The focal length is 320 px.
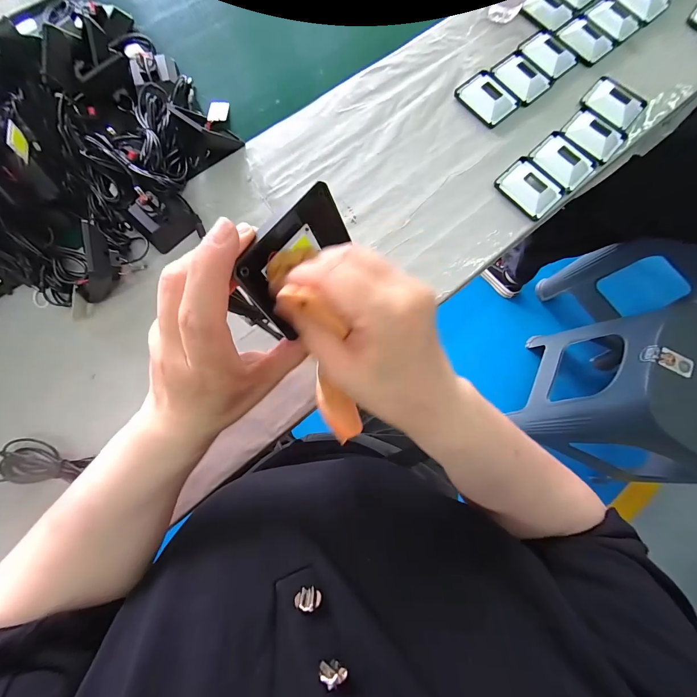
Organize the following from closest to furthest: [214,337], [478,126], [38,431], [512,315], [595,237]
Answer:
[214,337] → [38,431] → [478,126] → [595,237] → [512,315]

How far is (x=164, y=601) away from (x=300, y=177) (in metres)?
0.45

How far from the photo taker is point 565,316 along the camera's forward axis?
118.3 cm

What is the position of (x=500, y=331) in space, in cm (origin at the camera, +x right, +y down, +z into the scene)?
(62.0, -6.8, 130.1)

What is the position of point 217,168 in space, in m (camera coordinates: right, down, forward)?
(-0.179, -0.245, 0.435)

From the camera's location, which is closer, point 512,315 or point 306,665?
point 306,665

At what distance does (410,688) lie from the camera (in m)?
0.14

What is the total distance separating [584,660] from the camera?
0.15 m

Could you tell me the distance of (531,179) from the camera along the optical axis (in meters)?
0.43

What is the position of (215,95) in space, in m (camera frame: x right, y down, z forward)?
(-0.196, -0.373, 0.471)

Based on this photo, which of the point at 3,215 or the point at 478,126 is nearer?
the point at 3,215

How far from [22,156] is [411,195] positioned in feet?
1.51

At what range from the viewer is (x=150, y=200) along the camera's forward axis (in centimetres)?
37.8

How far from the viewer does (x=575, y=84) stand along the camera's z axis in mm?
479

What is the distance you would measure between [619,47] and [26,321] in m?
0.91

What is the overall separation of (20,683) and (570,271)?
4.490 ft

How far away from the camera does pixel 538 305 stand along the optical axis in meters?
1.22

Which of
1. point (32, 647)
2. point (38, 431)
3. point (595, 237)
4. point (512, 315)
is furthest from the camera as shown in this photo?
point (512, 315)

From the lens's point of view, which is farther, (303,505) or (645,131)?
(645,131)

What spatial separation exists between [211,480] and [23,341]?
268mm

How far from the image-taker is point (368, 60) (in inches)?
19.34

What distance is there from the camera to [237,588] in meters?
0.18

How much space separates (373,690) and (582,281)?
4.115 feet
